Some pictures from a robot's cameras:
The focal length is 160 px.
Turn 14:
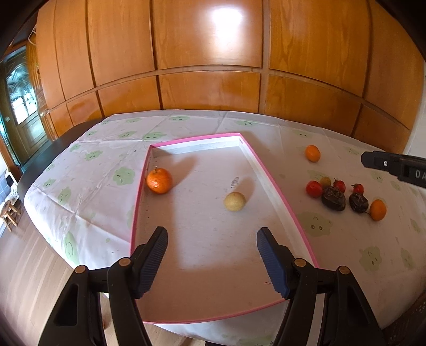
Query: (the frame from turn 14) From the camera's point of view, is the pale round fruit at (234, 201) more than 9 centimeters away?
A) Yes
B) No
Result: A
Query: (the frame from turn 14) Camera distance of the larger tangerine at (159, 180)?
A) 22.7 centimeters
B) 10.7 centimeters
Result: A
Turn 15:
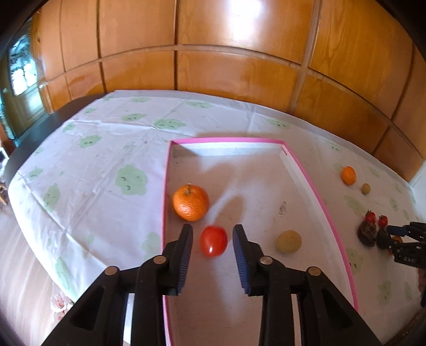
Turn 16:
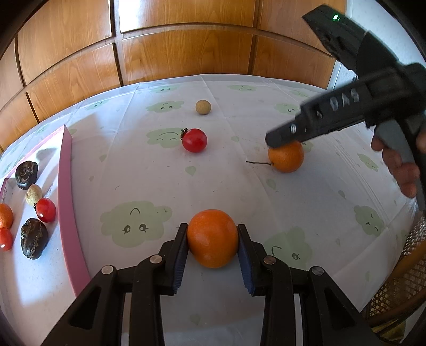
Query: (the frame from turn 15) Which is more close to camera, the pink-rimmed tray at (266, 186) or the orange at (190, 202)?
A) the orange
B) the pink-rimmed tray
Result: A
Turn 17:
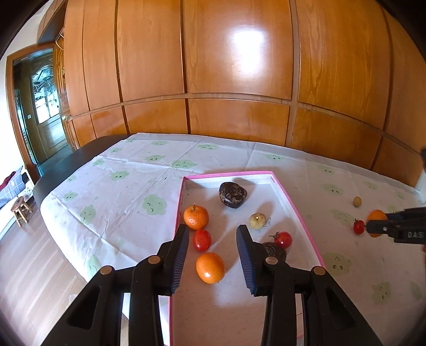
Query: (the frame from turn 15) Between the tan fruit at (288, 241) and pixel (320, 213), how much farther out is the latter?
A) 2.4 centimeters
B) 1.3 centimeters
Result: A
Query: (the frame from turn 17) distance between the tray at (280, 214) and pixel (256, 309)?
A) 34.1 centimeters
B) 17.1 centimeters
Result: B
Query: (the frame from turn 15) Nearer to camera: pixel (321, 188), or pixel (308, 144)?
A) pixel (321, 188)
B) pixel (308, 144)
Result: A
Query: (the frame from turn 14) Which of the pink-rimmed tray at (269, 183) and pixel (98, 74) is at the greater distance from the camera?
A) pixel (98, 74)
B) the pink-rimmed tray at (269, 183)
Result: A
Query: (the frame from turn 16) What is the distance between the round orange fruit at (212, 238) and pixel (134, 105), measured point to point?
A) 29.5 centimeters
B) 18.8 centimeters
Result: A
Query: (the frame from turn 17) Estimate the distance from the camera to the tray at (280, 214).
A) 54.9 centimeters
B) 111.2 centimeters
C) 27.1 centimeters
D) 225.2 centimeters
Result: C
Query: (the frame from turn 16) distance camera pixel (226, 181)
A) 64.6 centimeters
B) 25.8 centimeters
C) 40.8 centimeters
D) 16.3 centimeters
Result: D
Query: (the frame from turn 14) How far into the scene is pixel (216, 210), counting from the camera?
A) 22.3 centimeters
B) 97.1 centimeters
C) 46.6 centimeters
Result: A
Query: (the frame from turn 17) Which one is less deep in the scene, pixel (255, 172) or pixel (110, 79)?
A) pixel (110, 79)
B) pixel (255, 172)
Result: B
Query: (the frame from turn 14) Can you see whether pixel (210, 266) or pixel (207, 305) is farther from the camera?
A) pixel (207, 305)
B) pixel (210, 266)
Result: B
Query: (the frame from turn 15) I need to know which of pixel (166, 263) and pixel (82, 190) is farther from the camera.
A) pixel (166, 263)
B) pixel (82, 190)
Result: B
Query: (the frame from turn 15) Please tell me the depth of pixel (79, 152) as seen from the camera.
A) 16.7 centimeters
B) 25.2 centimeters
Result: B
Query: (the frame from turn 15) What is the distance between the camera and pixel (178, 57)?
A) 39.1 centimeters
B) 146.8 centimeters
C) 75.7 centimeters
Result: A
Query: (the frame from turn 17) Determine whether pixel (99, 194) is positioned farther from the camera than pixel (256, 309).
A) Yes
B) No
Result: A
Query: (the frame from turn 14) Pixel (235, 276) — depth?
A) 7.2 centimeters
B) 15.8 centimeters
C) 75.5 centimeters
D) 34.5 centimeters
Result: B
